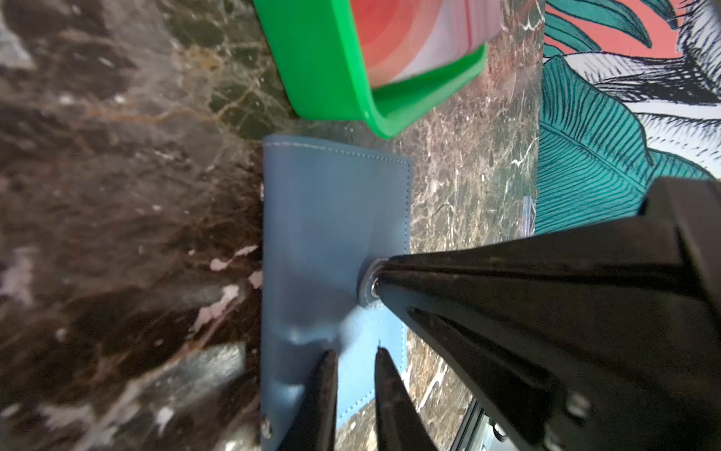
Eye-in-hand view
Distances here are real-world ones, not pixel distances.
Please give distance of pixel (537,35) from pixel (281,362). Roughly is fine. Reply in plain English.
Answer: Pixel (537,35) and pixel (281,362) sit about 51 centimeters from each other.
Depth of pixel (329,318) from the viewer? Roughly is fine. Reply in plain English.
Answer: In camera coordinates, pixel (329,318) has a depth of 9 centimeters.
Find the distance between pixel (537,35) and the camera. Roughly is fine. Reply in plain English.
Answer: The distance from the camera to pixel (537,35) is 38 centimeters.
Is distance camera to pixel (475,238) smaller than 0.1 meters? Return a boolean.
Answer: false
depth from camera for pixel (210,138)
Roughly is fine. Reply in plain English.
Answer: Pixel (210,138) appears at a camera distance of 7 centimeters.
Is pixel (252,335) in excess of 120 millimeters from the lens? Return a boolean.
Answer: false
